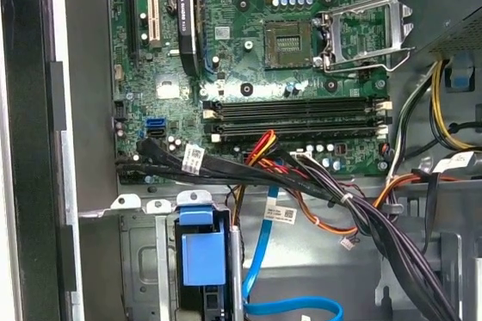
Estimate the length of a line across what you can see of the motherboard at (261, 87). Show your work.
Physical size ≈ 24.4 cm
Edges: (113, 87), (386, 87)
Apparent size = 386 − 113 = 273 px
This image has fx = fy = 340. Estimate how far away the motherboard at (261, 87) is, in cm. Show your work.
Depth = focal length × physical size / apparent size = 340 × 24.4 / 273 = 30.4 cm
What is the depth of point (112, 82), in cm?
30.4
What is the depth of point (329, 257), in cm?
32.5
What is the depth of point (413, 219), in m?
0.259
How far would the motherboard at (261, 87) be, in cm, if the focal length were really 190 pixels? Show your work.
Depth = focal length × physical size / apparent size = 190 × 24.4 / 273 = 17.0 cm
